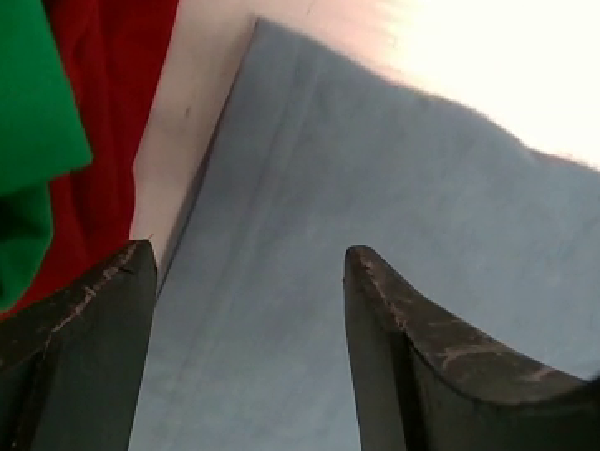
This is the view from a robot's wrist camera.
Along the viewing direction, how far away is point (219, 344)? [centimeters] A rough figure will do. 22 cm
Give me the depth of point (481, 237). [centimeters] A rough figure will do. 20 cm
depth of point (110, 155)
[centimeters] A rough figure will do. 18 cm
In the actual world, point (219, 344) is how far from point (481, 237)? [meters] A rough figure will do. 0.09 m
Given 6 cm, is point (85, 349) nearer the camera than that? nope
